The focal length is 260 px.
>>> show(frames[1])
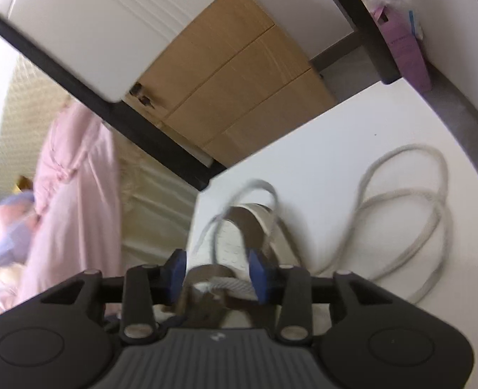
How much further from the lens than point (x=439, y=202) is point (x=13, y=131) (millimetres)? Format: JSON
{"result_mm": 841}
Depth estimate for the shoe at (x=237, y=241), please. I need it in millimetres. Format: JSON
{"result_mm": 218}
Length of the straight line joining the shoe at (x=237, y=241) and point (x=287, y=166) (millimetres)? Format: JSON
{"result_mm": 130}
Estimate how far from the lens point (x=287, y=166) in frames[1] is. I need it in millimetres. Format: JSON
{"result_mm": 310}
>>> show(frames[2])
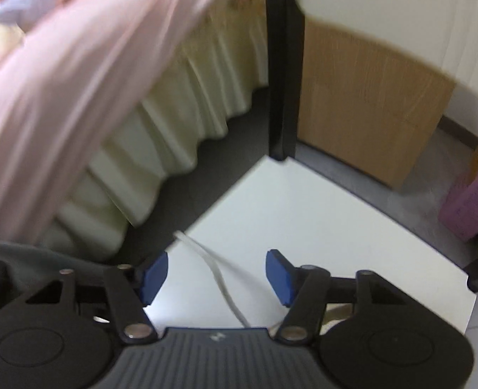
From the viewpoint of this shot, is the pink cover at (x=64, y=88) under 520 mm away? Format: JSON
{"result": true}
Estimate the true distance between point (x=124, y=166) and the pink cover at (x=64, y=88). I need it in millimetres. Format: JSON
{"result_mm": 211}
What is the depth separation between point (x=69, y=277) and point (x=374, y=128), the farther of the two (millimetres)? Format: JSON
{"result_mm": 496}
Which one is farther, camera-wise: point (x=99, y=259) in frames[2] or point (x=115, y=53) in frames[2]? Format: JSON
{"result": "point (x=99, y=259) in frames[2]"}
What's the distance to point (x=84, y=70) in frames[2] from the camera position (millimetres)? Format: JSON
{"result_mm": 372}
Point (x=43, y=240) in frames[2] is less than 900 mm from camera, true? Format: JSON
{"result": true}
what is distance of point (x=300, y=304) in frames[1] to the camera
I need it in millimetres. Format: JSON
{"result_mm": 72}
